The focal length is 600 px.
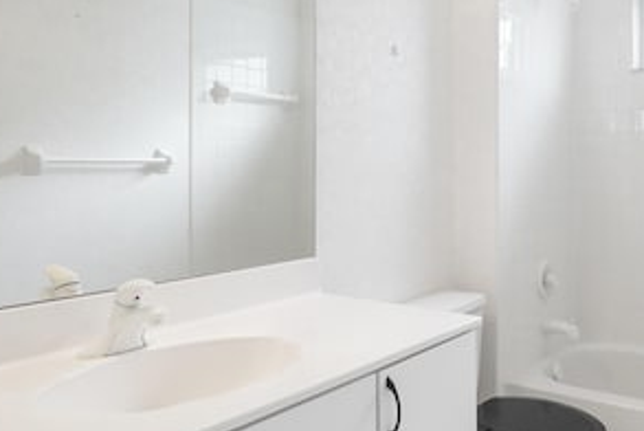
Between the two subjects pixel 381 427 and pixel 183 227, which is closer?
pixel 381 427

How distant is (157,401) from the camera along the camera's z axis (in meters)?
1.34

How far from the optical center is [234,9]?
5.32ft

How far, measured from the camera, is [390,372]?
48.2 inches

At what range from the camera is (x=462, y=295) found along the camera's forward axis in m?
2.20

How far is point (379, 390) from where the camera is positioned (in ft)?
3.93

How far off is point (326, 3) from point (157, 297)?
948 millimetres

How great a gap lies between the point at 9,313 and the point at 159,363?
0.91 feet

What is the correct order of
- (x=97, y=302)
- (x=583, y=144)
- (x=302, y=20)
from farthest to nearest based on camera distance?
(x=583, y=144), (x=302, y=20), (x=97, y=302)

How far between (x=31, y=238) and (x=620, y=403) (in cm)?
189

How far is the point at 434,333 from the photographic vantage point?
134 cm

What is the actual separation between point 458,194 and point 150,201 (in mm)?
1227

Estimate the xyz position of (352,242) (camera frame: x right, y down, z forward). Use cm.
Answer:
(11, 8, 195)

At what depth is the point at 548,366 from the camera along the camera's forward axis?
242cm

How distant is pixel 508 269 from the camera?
7.48ft

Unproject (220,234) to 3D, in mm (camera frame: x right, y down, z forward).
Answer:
(-234, 41, 1623)

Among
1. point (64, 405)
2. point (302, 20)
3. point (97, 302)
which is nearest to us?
point (64, 405)

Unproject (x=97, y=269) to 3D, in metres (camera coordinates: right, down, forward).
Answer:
(-0.44, 0.11, 1.41)

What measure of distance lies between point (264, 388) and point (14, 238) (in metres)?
0.59

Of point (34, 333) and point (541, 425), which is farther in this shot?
point (541, 425)

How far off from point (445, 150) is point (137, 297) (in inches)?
52.7

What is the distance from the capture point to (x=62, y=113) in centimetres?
135

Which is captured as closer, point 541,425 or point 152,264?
point 152,264
